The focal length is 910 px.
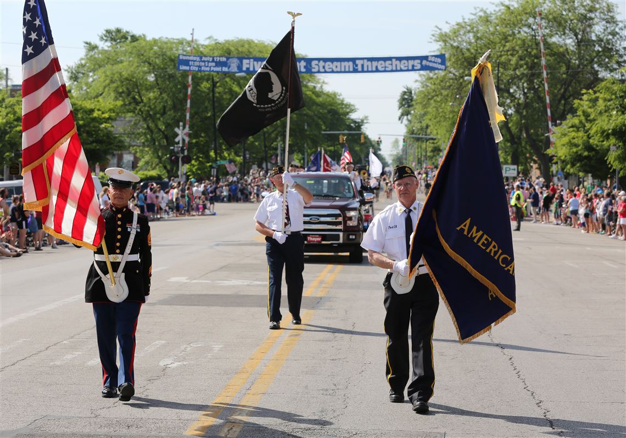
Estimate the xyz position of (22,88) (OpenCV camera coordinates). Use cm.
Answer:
(-237, -107, 746)

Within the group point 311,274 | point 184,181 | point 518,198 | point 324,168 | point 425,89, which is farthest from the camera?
point 425,89

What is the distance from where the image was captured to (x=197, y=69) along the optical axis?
47125 millimetres

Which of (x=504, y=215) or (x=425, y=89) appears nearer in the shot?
(x=504, y=215)

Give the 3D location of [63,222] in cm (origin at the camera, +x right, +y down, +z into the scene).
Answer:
(-193, 3, 707)

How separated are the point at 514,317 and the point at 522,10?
190ft

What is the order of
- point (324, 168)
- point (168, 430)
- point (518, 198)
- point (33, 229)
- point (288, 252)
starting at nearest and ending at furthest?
1. point (168, 430)
2. point (288, 252)
3. point (33, 229)
4. point (518, 198)
5. point (324, 168)

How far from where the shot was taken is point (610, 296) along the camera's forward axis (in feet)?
49.3

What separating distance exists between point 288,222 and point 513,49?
57590mm

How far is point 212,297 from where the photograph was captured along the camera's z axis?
14062 millimetres

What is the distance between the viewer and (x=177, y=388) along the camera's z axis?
7.64 meters

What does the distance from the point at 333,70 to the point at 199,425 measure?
122 ft

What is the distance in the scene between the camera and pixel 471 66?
67062 mm

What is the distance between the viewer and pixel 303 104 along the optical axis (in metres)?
12.1

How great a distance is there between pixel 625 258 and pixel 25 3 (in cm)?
1896

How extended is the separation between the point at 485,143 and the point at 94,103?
58879mm

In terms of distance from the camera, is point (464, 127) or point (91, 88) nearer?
point (464, 127)

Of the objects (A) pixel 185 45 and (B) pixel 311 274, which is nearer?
(B) pixel 311 274

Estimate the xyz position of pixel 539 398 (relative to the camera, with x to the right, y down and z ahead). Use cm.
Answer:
(184, 145, 741)

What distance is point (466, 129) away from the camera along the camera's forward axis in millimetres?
6578

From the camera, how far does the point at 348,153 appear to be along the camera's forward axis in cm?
4794

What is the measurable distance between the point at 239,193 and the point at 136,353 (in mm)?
62586

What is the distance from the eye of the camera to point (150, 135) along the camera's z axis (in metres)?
74.6
